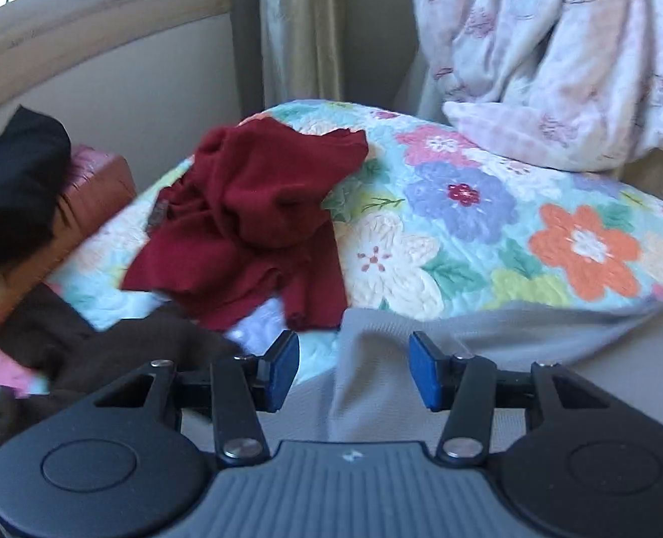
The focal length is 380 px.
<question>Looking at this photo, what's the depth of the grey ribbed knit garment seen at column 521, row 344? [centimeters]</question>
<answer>31.1 centimeters</answer>
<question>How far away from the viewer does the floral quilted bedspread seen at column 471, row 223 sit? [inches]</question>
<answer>17.1 inches</answer>
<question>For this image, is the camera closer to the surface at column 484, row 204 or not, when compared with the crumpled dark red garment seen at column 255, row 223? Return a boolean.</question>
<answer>false</answer>
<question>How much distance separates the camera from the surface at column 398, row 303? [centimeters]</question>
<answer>35.9 centimeters</answer>
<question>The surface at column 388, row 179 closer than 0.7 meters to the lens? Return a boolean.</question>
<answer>true</answer>
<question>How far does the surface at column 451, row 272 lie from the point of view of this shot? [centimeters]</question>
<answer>38.1 centimeters</answer>
